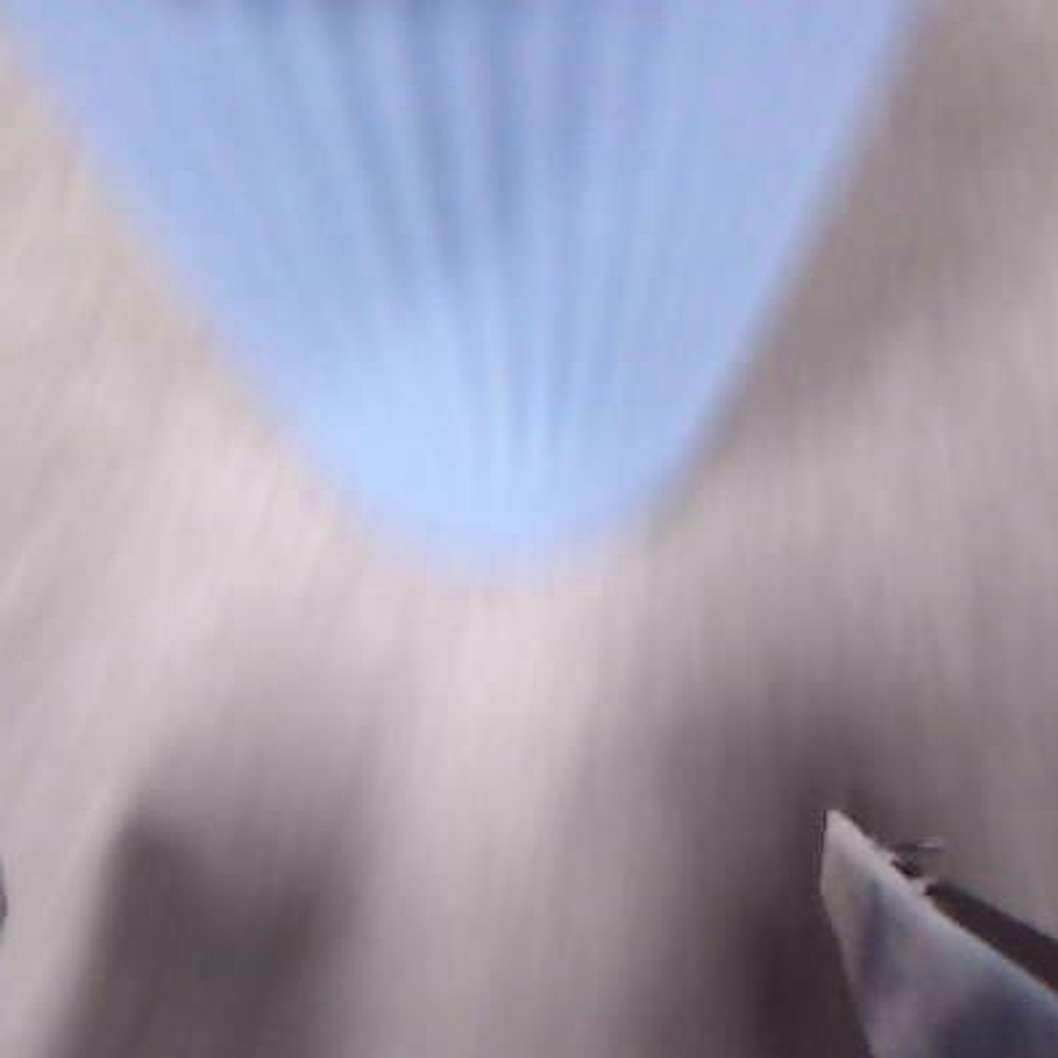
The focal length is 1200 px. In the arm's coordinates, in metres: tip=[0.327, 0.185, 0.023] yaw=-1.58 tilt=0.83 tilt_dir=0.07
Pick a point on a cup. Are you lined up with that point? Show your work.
Cup: pixel (473, 254)
Where the gripper would land if lowered straight down: (433, 895)
Offset right in the picture ≈ 0.008 m
Offset up in the picture ≈ 0.027 m
Picture right, in the arm's axes = (cos(yaw), sin(yaw)) = (cos(-1.58), sin(-1.58)) = (-0.009, -1.000)
Picture up, in the arm's axes = (-sin(yaw), cos(yaw)) = (1.000, -0.009)
Move = offset right × picture right + offset up × picture up = 0.008 × (-0.009, -1.000) + 0.027 × (1.000, -0.009) = (0.027, -0.008) m
Goal = tip + move = (0.327, 0.185) + (0.027, -0.008) = (0.354, 0.177) m
Length of the move = √(0.027² + (-0.008)²) = 0.028 m
Lined up (within 0.02 m)? 0.028 ≥ 0.02, so no
